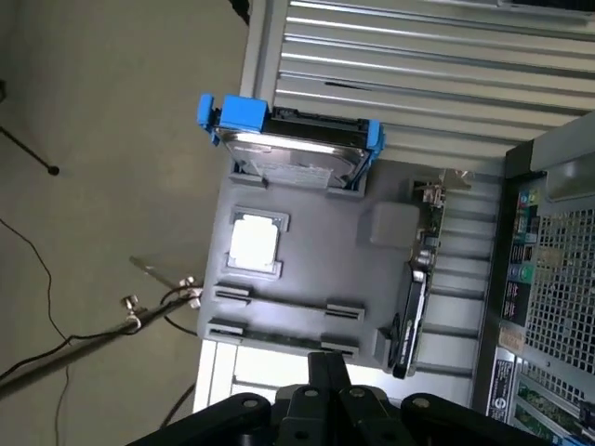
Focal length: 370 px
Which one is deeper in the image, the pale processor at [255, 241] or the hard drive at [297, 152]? The pale processor.
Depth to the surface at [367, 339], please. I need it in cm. 35.9 cm.
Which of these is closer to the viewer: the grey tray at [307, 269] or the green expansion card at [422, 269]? The green expansion card.
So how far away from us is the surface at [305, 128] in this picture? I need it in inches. 8.8 in.
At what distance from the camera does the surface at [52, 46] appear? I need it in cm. 129.7 cm.
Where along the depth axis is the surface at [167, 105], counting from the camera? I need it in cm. 126.0 cm.
